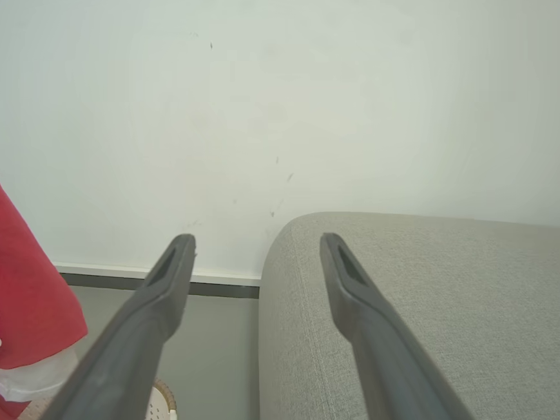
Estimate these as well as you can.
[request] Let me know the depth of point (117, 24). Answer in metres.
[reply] 0.58
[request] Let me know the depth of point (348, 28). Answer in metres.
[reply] 0.60
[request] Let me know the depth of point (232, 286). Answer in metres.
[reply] 0.80
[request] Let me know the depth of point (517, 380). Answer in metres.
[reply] 0.26
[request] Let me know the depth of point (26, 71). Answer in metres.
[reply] 0.60
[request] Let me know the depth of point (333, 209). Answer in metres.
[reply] 0.74
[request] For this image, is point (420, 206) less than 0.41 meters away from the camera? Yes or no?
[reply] no
